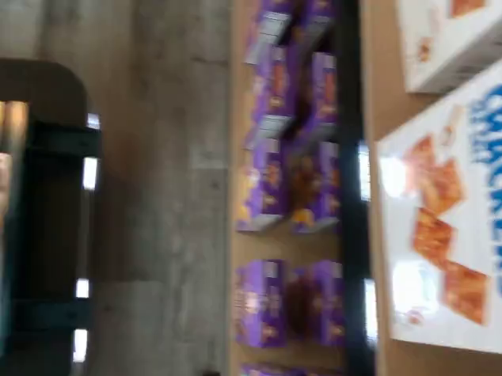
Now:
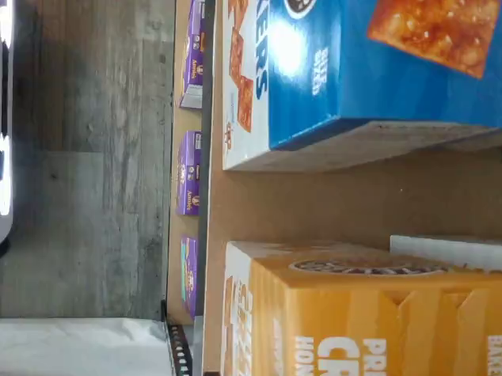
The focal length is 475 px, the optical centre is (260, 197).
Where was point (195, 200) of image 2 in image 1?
[267, 331]
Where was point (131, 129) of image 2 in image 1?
[186, 256]
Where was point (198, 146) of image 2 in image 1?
[271, 274]
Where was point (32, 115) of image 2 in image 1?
[90, 246]
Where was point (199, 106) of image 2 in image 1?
[256, 231]
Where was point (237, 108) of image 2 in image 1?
[436, 289]
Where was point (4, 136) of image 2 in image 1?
[83, 277]
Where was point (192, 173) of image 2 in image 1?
[263, 303]
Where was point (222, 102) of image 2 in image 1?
[386, 269]
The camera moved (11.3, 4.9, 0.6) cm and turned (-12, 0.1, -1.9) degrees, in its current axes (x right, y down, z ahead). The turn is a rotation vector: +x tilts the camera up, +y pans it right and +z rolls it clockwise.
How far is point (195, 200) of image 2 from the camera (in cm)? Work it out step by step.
In image 1: (267, 331)
Lens distortion: small
Without the rotation = (267, 331) rotated by (12, -0.1, 1.9) degrees = (263, 228)
Shift in x = 263 - 195 = 68 px
Pixels from centre = 263 - 260 = 3 px
Depth = (focal length * move right - pixels from centre * move ahead) / shift = (475 * 11.3 - 3 * 0.6) / 68 = (5367.5 - 1.8) / 68 = 5365.7 / 68 = 78.9 cm
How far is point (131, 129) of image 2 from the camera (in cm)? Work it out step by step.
In image 1: (186, 256)
Lens distortion: small
Without the rotation = (186, 256) rotated by (12, -0.1, 1.9) degrees = (185, 154)
Shift in x = 185 - 131 = 54 px
Pixels from centre = 185 - 260 = -75 px
Depth = (focal length * move right - pixels from centre * move ahead) / shift = (475 * 11.3 - (-75) * 0.6) / 54 = (5367.5 - (-45)) / 54 = 5412.5 / 54 = 100.2 cm
